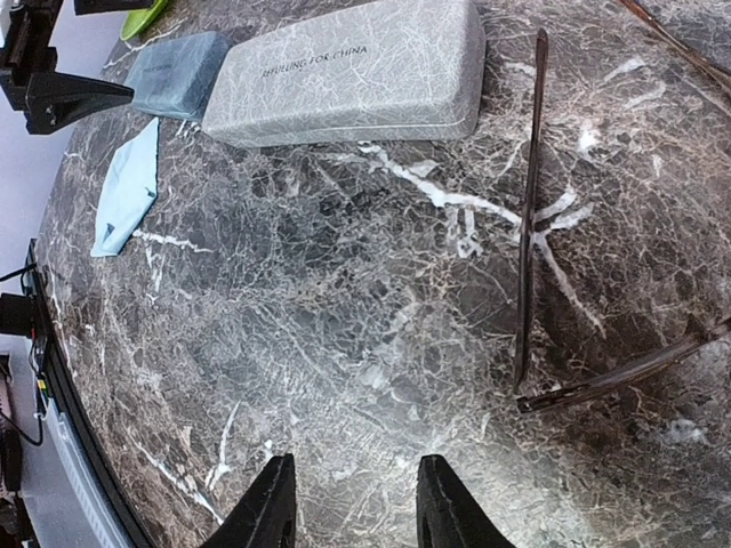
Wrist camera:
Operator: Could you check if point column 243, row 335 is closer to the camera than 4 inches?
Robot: No.
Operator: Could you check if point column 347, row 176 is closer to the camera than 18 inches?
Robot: Yes.
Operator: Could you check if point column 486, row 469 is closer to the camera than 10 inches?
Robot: Yes.
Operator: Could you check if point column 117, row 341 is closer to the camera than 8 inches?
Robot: No.
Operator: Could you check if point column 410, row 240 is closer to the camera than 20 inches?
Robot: Yes.
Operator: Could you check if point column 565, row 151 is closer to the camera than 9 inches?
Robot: Yes.
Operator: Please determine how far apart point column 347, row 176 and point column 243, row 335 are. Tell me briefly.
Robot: About 4.1 inches apart.
